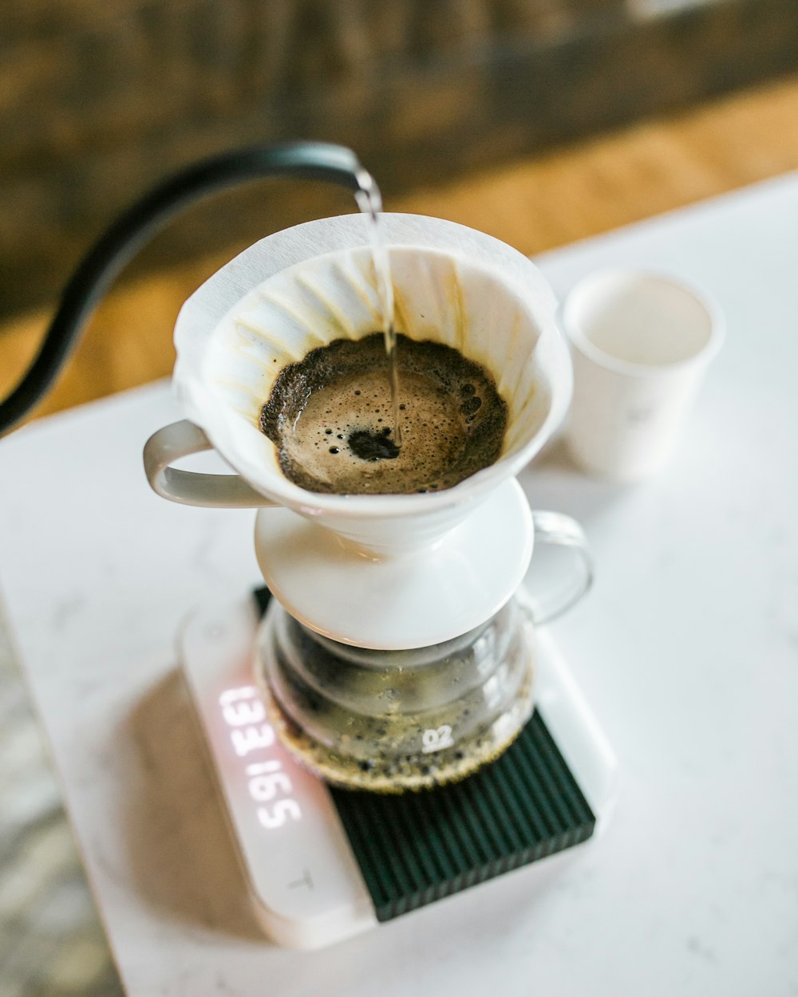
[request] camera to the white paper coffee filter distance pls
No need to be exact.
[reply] approx. 53 cm
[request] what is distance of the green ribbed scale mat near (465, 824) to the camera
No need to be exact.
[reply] approx. 61 cm
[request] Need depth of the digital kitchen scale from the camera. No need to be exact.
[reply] approx. 61 cm
